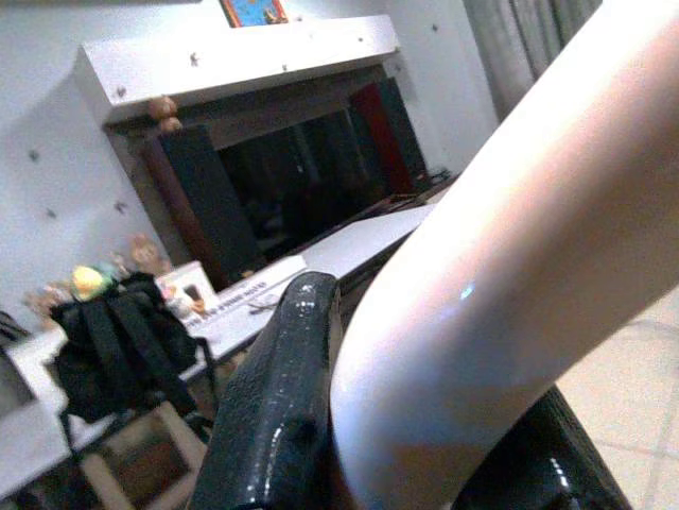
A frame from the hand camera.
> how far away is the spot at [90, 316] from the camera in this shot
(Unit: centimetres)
It's roughly 86.1 centimeters from the lens.
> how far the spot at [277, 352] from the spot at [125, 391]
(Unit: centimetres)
Roughly 95.2 centimeters in a straight line.
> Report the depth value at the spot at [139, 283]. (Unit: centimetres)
That's 96.4 centimeters.
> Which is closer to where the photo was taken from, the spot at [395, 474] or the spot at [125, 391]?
The spot at [395, 474] sits closer.
